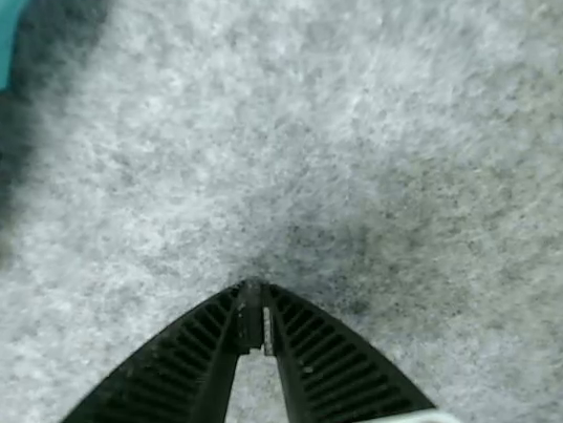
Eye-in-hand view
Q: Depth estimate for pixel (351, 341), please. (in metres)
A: 0.098 metres.
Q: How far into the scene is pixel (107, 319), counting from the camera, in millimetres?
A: 121 millimetres.
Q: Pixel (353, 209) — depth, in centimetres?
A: 11.0 centimetres.
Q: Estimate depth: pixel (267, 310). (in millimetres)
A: 114 millimetres.
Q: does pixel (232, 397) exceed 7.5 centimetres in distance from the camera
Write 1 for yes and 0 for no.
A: 1
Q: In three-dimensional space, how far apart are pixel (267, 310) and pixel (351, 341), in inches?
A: 0.9 inches.
